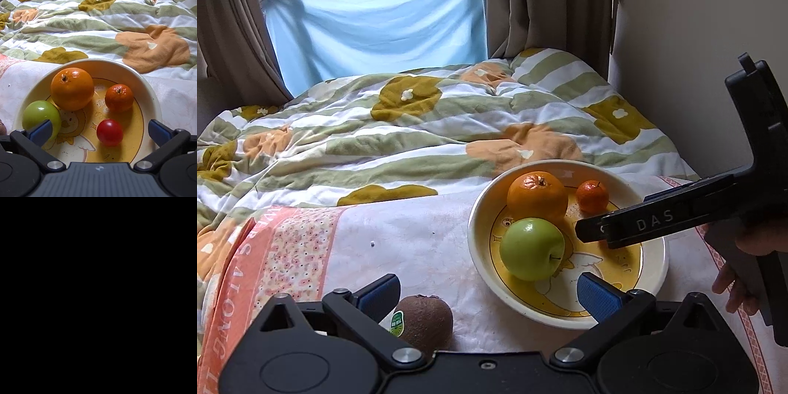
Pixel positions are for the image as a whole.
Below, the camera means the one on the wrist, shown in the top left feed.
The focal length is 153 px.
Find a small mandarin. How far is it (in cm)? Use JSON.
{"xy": [119, 98], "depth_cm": 18.1}
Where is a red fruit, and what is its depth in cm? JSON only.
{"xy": [109, 132], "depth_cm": 15.5}
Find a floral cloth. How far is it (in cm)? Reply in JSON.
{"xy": [1, 90], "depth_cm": 29.3}
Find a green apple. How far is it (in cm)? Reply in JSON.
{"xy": [41, 115], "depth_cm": 16.4}
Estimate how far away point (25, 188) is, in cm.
3.9
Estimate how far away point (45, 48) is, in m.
0.674
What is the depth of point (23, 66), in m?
0.330
